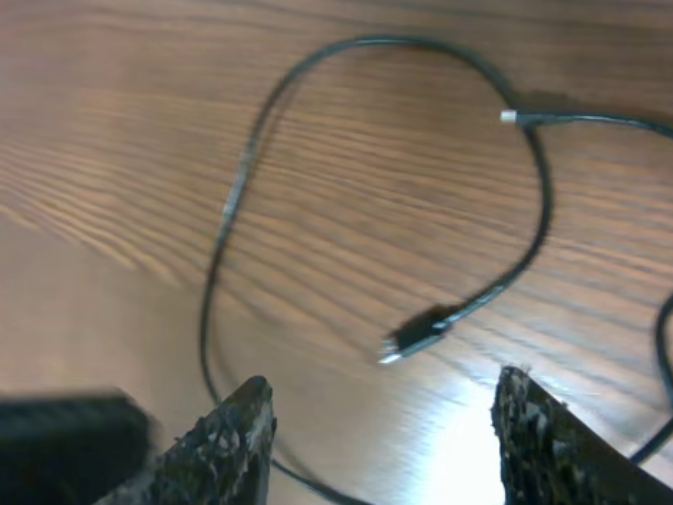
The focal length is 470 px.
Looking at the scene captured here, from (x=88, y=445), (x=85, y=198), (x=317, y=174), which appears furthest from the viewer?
(x=85, y=198)

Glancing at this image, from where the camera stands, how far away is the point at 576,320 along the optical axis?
209 millimetres

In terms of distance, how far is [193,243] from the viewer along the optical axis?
0.356m

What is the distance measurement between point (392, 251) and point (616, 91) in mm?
135

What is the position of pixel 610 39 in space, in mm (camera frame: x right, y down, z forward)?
(125, -98, 202)

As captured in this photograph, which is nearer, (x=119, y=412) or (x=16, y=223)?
(x=119, y=412)

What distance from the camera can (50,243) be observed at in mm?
470

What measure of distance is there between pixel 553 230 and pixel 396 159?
0.094 metres

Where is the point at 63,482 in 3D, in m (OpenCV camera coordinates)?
(-0.047, 0.040, 0.084)

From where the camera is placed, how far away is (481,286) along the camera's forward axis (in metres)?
0.235

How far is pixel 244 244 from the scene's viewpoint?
1.073 feet

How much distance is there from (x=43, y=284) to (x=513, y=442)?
1.671ft

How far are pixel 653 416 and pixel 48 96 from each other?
55.6 centimetres

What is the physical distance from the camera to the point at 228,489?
0.068 meters

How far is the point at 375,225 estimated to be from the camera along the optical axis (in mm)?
270

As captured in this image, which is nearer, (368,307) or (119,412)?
(119,412)

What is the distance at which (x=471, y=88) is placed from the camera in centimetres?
23.9

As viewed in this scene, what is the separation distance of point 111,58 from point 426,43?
0.301 meters

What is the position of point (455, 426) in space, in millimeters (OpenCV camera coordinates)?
(63, 92, 241)

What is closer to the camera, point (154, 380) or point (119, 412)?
point (119, 412)

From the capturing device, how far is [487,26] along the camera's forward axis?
23.4cm

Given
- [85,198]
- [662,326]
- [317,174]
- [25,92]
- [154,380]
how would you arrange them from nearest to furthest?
[662,326]
[317,174]
[154,380]
[85,198]
[25,92]

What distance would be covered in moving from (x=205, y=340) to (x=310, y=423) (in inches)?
4.11
